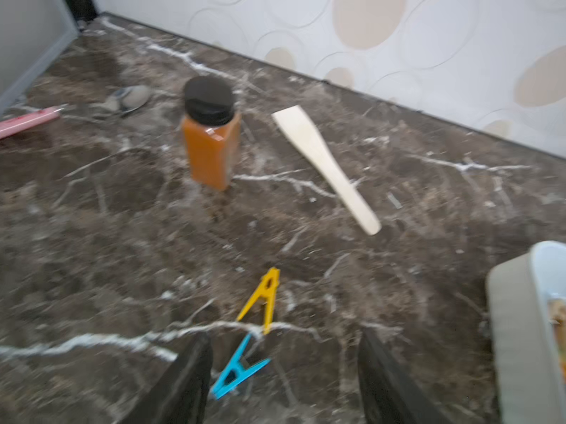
Input: Let me know the depth of the surface at (24, 71). Give it in millimetres. Answer in JSON.
Output: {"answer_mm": 335}
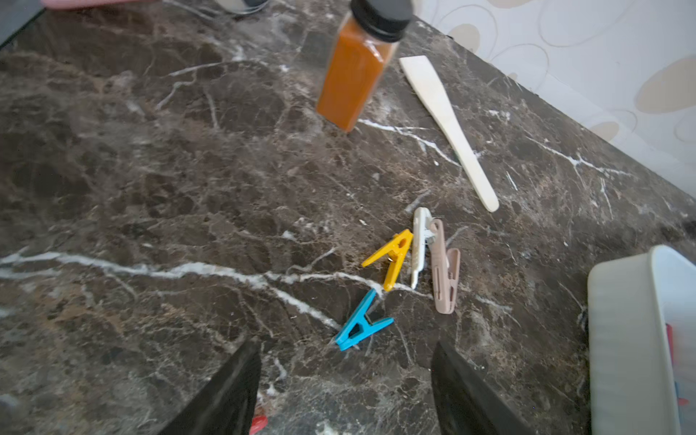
Input: Let me know the depth of the blue clothespin at (360, 323). Give it in millimetres. Answer in JSON.
Output: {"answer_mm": 190}
